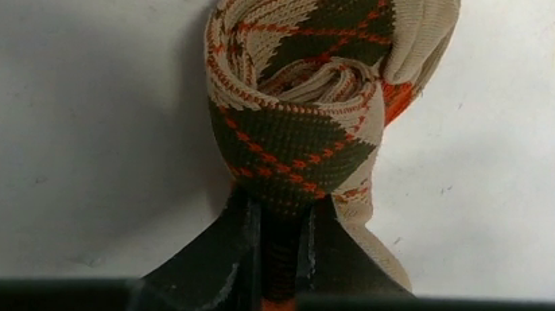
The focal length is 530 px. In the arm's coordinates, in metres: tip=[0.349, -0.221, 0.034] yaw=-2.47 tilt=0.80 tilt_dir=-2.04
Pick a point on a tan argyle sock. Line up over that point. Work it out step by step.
Tan argyle sock: pixel (314, 57)
Spot straight below the gripper: (233, 146)
Error right in the picture ≈ 0.015 m
Error up in the picture ≈ 0.034 m
Picture right, in the arm's axes = (cos(yaw), sin(yaw)) = (cos(-2.47), sin(-2.47)) = (-0.783, -0.622)
Picture up, in the arm's axes = (-sin(yaw), cos(yaw)) = (0.622, -0.783)
Move = error right · picture right + error up · picture up = 0.015 · (-0.783, -0.622) + 0.034 · (0.622, -0.783) = (0.009, -0.036) m
New position = tip + move = (0.349, -0.221) + (0.009, -0.036) = (0.358, -0.257) m
Distance to move = √(0.009² + (-0.036)²) = 0.037 m
Lined up before moving (within 0.02 m)? 0.037 ≥ 0.02, so no
